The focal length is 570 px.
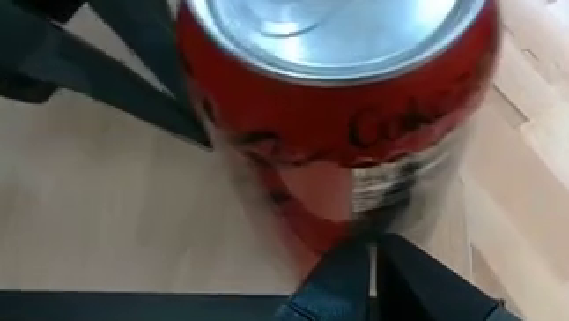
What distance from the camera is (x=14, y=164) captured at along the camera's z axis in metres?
0.23

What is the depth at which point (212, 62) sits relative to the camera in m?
0.10

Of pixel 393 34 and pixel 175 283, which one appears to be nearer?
pixel 393 34

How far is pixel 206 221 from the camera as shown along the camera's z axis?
214 millimetres

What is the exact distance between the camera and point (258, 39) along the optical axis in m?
0.10

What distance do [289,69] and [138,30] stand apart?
0.295 ft

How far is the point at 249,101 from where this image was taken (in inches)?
3.96

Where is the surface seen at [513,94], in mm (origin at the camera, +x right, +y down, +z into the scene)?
(159, -46, 386)

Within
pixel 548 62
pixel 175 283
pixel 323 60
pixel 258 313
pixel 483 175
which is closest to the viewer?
pixel 323 60

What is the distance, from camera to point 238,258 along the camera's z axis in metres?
0.21

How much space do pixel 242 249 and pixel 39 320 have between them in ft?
0.22

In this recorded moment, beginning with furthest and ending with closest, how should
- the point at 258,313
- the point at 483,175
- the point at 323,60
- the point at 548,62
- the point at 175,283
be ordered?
the point at 548,62 → the point at 483,175 → the point at 175,283 → the point at 258,313 → the point at 323,60

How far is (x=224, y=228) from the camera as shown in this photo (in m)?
0.21

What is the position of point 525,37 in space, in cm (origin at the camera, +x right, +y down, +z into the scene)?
(17.6, -8.9, 40.5)

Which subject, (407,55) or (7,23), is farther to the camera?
(7,23)

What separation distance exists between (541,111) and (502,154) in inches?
1.72

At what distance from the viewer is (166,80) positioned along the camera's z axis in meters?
0.17

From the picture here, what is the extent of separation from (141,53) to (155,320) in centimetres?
7.7

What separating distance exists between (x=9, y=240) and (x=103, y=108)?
0.204 feet

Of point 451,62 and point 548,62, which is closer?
point 451,62

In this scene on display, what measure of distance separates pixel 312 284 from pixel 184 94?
100 millimetres

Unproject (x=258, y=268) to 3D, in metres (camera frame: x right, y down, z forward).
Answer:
(-0.009, 0.038, 0.203)

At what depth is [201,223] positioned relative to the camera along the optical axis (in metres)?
0.21
